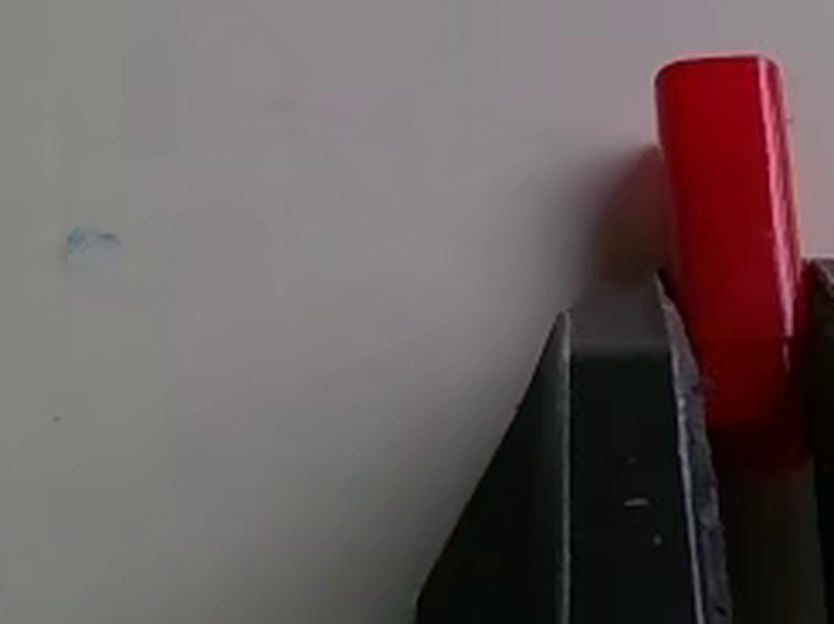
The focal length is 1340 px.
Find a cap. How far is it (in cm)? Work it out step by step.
Pixel: (727, 232)
Edge pixels: (719, 54), (753, 470)
Apparent size = sqrt((753 - 719)**2 + (470 - 54)**2) = 417 px
Actual size ~ 3.1 cm
Depth = focal length * actual size / apparent size = 1340 * 3.1 / 417 = 10.0 cm
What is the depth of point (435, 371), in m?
0.106
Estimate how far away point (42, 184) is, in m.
0.115
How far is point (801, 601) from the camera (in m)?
0.096
